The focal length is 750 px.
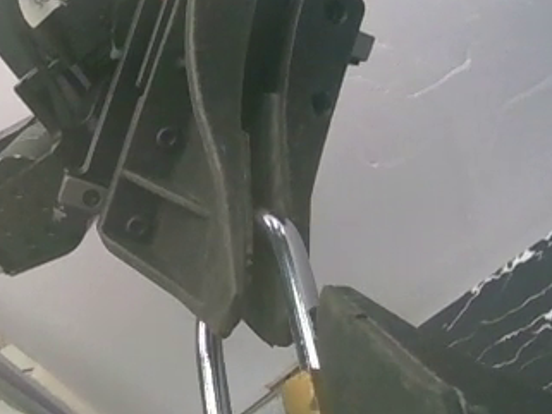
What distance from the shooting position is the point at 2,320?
0.83m

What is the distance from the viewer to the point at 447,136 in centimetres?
69.1

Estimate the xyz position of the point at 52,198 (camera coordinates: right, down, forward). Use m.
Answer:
(-0.103, -0.004, 0.331)

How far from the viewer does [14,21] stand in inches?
11.92

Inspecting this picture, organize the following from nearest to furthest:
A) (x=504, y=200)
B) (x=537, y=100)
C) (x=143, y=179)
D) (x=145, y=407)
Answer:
(x=143, y=179) < (x=537, y=100) < (x=504, y=200) < (x=145, y=407)

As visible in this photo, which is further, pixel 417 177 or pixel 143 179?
pixel 417 177

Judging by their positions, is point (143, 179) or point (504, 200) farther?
point (504, 200)

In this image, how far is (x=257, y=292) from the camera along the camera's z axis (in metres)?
0.18

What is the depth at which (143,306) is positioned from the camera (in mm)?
804

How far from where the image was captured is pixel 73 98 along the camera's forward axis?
31.9cm

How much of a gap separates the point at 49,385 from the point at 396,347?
2.710ft

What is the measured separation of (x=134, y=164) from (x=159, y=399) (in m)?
0.69

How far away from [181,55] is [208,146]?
44mm

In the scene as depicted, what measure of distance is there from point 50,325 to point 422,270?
41.0cm

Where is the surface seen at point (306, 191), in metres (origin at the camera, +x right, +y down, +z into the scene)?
(0.008, -0.004, 0.209)

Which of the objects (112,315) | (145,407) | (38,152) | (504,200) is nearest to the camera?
(38,152)

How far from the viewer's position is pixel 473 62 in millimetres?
659

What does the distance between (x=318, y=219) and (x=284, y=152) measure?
535mm

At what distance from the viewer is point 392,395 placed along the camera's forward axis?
108 mm

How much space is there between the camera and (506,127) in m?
0.68

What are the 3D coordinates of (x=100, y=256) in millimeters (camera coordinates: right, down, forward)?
(-188, 53, 778)

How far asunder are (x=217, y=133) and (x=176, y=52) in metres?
0.04

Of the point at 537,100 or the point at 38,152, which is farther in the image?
the point at 537,100
